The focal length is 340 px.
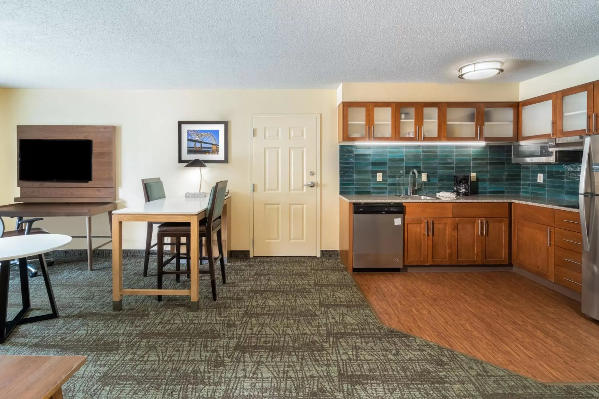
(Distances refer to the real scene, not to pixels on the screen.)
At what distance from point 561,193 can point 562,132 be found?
29.8 inches

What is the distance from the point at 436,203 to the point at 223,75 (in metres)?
2.87

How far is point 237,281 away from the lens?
3.72m

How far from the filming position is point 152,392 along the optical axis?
1853mm

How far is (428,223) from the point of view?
13.2 ft

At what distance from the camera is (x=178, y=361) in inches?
84.7

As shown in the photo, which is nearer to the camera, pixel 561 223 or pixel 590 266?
pixel 590 266

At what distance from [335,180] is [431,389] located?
3.11m

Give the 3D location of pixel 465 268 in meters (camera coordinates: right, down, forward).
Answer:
(2.01, 0.83, 4.16)

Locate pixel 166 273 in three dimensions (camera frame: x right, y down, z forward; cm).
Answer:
(-119, 66, 309)

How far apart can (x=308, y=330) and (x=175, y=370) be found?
964 mm

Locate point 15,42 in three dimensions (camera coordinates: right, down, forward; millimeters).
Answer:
(-2403, -1331, 2906)

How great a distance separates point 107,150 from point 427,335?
4409 millimetres

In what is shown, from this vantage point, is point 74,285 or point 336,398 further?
point 74,285

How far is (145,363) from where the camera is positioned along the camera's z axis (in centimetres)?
213

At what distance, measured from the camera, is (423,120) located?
4258mm

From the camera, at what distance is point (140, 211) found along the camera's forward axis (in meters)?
2.80

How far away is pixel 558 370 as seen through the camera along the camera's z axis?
2061 millimetres

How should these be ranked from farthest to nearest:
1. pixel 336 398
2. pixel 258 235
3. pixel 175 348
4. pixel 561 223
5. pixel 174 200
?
pixel 258 235
pixel 174 200
pixel 561 223
pixel 175 348
pixel 336 398

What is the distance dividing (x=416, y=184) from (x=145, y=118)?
3769 mm

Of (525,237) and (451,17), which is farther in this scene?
(525,237)

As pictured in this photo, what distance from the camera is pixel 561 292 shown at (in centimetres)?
336

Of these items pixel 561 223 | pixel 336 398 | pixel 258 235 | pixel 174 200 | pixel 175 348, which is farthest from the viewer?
pixel 258 235
